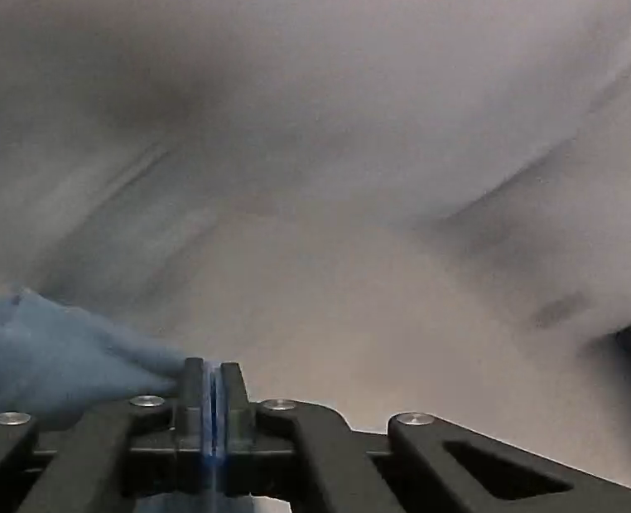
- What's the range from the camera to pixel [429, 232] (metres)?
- 0.607 metres.
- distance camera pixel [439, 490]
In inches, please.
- Roughly 3.1 inches.
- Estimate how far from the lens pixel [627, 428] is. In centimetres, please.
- Pixel [627, 428] sits about 62.2 centimetres away.
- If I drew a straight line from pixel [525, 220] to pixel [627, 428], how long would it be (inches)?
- That's roughly 10.7 inches.
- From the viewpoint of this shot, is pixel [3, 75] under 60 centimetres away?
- yep
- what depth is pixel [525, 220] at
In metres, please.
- Looks like 0.597 metres.
